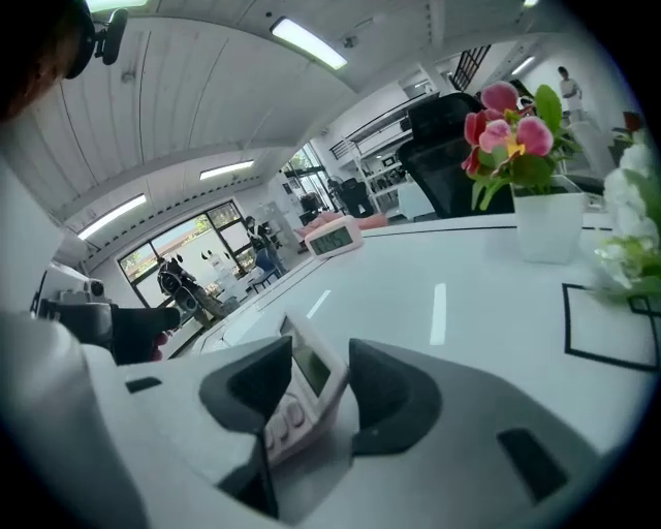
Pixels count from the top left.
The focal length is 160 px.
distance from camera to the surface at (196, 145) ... 1.67 m
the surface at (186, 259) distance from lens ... 3.17 m
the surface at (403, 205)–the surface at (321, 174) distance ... 3.40 m
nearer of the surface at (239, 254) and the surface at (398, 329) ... The surface at (398, 329)
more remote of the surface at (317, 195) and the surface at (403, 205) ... The surface at (317, 195)
